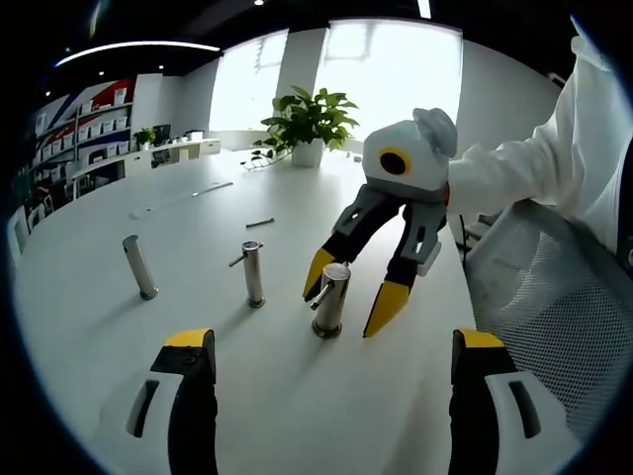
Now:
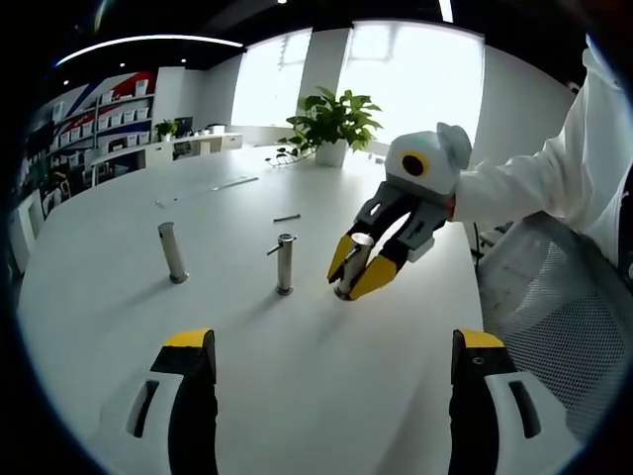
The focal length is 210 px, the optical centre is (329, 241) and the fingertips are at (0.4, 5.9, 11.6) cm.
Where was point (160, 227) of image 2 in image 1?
[125, 241]
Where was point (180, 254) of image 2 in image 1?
[147, 269]
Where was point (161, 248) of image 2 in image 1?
[128, 264]
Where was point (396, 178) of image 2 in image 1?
[376, 180]
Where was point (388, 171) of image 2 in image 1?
[367, 173]
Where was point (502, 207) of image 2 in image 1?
[498, 193]
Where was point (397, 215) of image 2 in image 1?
[380, 222]
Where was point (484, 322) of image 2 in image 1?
[476, 319]
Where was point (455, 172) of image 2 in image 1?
[442, 163]
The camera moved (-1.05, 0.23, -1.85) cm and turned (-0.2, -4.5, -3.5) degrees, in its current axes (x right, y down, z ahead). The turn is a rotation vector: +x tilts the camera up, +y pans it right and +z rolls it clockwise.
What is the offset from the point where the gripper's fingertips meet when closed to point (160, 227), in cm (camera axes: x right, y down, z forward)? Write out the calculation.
Same point in image 1: (125, 241)
Lens distortion: too large to triangulate
Depth by eye ≈ 15.6 cm
Right of the camera ≈ -16.6 cm
Down from the camera ≈ -1.4 cm
Offset = (right, down, depth) − fingertips = (-16.6, -1.4, 15.6) − (0.4, 5.9, 11.6) = (-17.0, -7.3, 4.0) cm
Is that point where the fingertips would close? no
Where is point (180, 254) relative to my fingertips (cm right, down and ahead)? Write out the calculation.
Same point in image 1: (147, 269)
Lens distortion: too large to triangulate
Depth by eye ≈ 18.1 cm
Right of the camera ≈ -15.8 cm
Down from the camera ≈ 1.4 cm
Offset = (right, down, depth) − fingertips = (-15.8, 1.4, 18.1) − (0.4, 5.9, 11.6) = (-16.2, -4.5, 6.5) cm
Is that point where the fingertips would close? no
